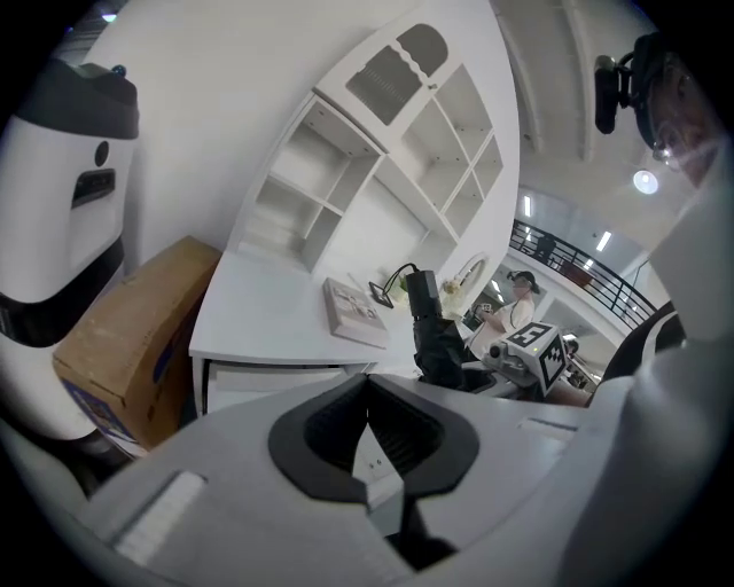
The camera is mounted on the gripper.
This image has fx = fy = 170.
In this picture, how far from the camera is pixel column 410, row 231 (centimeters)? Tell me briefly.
Relative to the camera, pixel column 410, row 231 sits at a depth of 105.2 cm.
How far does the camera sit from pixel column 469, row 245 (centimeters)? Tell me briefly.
The z-distance from the camera to pixel column 469, row 245 is 155.2 cm.
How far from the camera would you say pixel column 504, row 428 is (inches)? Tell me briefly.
Pixel column 504, row 428 appears at a camera distance of 1.6 in.
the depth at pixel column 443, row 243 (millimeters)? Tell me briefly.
The camera sees pixel column 443, row 243 at a depth of 1031 mm.
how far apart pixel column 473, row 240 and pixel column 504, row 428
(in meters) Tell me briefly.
A string stretched from pixel column 473, row 240 to pixel column 504, row 428 would measure 1.881 m.
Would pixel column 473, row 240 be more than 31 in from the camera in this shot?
yes
